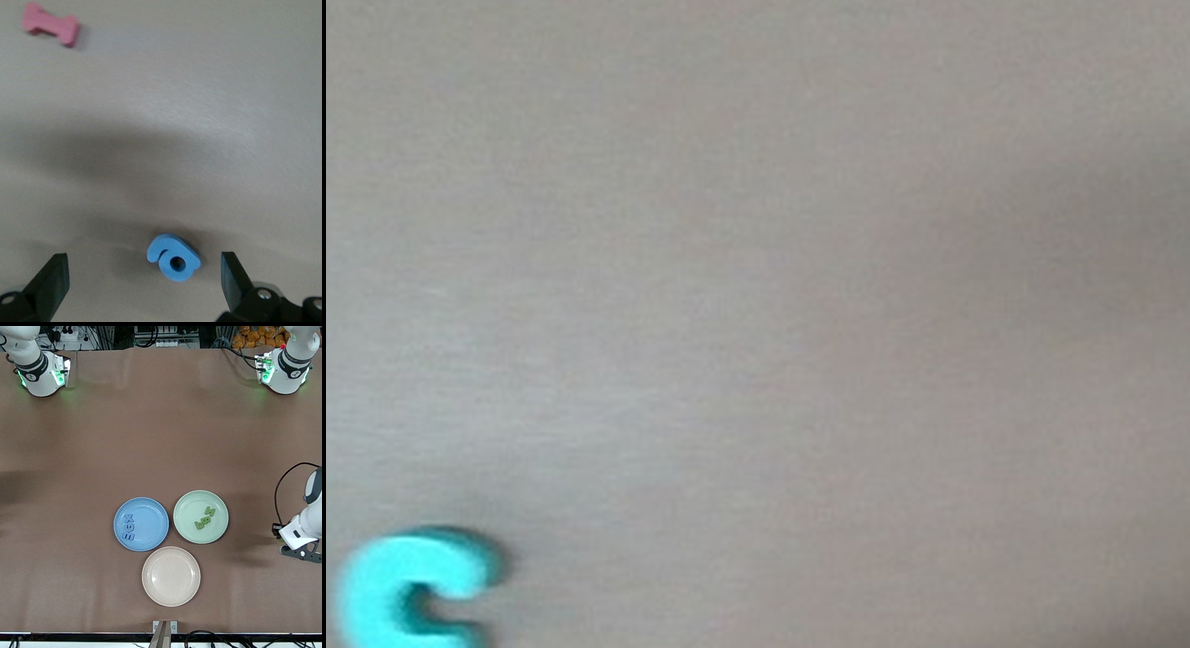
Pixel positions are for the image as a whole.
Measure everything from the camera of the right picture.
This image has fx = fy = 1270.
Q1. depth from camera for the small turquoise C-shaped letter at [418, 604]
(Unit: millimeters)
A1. about 221 mm

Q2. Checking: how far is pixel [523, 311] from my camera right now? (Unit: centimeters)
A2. about 22.0 cm

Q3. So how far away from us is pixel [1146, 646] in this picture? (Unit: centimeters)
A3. about 20.1 cm

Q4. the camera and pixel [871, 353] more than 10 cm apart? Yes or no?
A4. yes

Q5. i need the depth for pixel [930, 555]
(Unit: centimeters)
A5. about 20.8 cm

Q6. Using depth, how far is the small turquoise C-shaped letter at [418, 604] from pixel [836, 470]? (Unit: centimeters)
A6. about 7.3 cm

